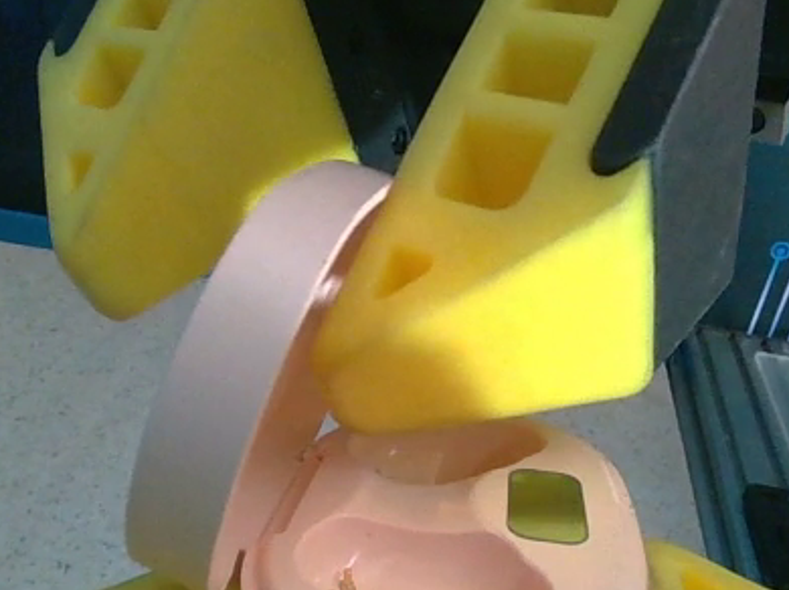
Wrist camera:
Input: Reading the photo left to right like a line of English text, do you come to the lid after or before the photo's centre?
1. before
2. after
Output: 1
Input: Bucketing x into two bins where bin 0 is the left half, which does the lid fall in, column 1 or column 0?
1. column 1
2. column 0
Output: 2
